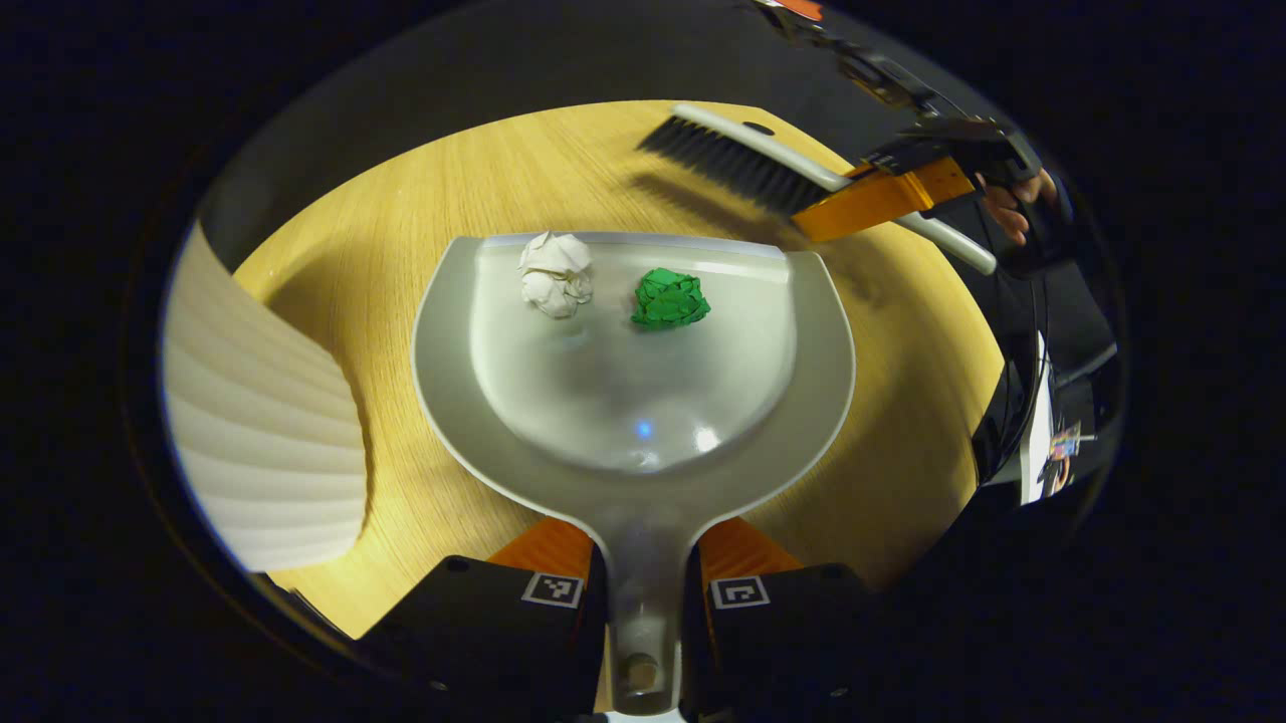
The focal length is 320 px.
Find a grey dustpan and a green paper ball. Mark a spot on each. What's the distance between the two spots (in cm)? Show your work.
Grey dustpan: at (452, 341), depth ≈ 15.1 cm
Green paper ball: at (669, 300), depth ≈ 16.7 cm
Gap in the image plane ≈ 11.9 cm
Depth gap = 16.7 - 15.1 = 1.6 cm
Total distance = √(gap in the image plane² + depth gap²) = √(11.9² + 1.6²) = 12.0 cm
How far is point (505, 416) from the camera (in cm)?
15.5
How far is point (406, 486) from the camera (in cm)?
15.2
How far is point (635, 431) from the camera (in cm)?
15.8
